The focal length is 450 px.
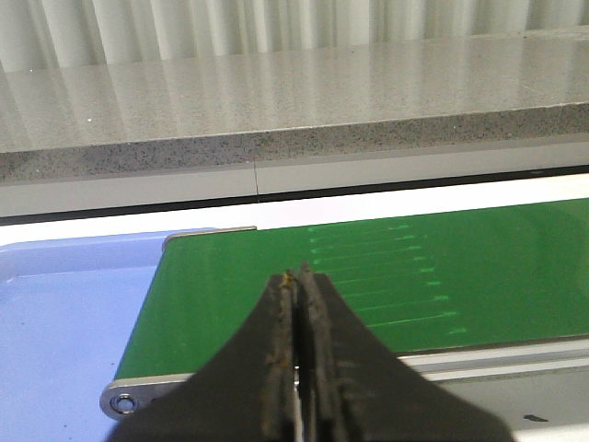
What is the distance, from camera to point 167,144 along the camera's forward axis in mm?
536

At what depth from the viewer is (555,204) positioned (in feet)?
1.242

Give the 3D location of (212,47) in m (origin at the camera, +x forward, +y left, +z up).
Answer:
(1.014, 0.186, 0.342)

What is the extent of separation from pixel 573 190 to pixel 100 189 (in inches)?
22.48

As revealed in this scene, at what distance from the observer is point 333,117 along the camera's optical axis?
0.560 m

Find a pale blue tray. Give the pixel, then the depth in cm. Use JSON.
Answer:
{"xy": [64, 322], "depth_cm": 39.5}

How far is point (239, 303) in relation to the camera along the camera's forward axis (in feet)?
0.978

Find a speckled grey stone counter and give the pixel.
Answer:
(277, 102)

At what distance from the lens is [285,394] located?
0.069 meters

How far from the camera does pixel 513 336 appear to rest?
0.830 ft

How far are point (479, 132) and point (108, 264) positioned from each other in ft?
1.465

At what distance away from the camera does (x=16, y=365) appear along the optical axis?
0.354 meters

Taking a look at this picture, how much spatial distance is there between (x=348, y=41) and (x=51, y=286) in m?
0.833

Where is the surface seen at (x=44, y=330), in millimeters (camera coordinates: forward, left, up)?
(388, 214, -110)

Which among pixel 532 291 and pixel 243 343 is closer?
pixel 243 343

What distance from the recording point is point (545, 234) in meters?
0.340

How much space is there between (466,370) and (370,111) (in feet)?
1.230

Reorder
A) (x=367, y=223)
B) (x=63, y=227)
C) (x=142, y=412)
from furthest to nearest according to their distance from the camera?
(x=63, y=227), (x=367, y=223), (x=142, y=412)

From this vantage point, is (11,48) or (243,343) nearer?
(243,343)
